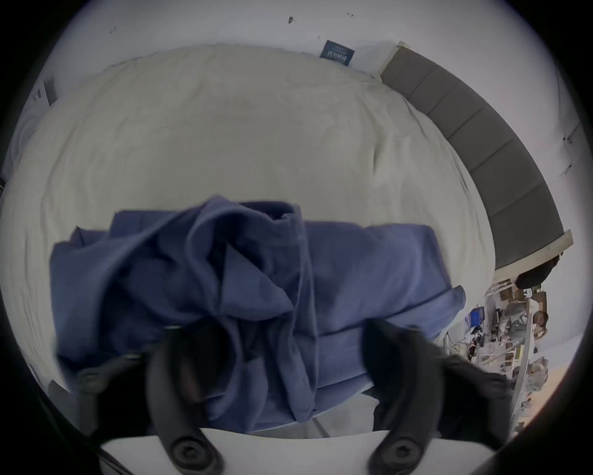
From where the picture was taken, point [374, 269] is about 162 mm away.
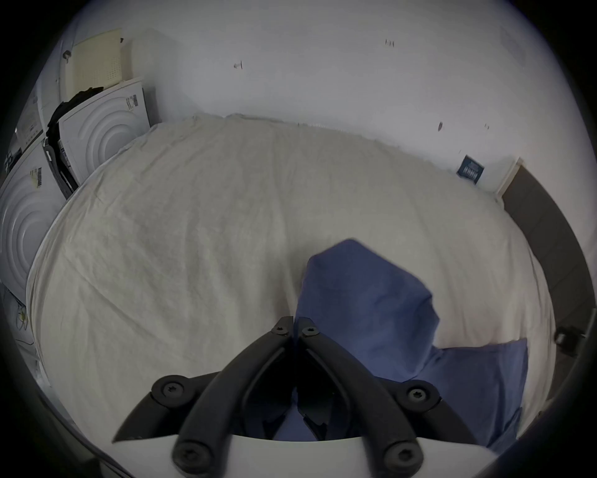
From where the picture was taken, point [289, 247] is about 232 mm away.
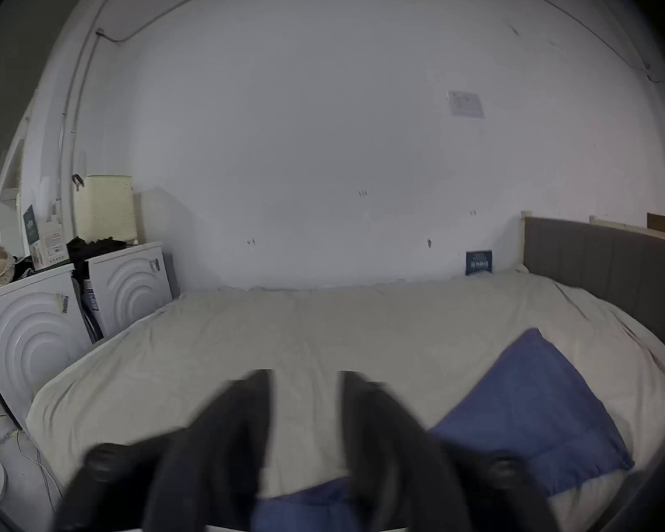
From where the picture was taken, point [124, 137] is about 1190 mm away.
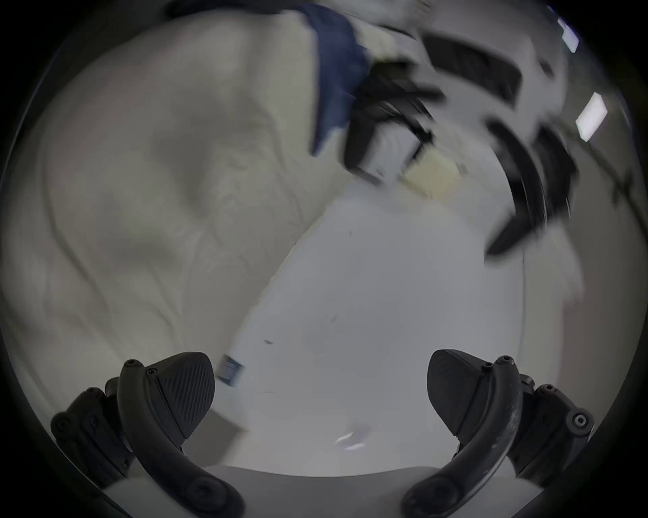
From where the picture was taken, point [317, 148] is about 628 mm away.
